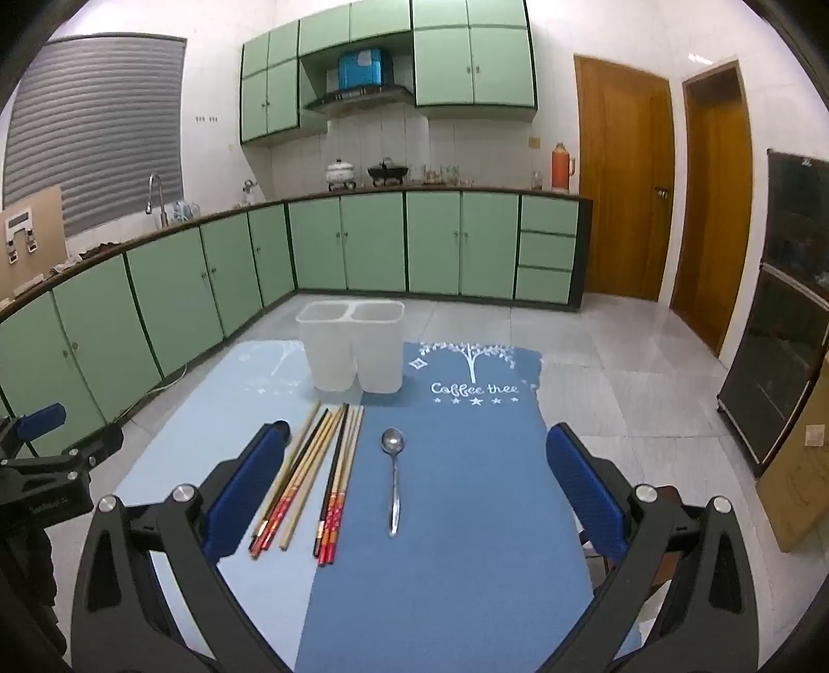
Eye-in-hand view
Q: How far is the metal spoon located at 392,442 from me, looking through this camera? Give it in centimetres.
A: 39.9 cm
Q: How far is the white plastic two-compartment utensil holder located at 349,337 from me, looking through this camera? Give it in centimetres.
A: 43.6 cm
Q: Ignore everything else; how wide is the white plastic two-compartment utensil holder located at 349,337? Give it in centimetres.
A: 14.3 cm
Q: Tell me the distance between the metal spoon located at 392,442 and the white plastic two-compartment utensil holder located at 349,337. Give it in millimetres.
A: 155 mm
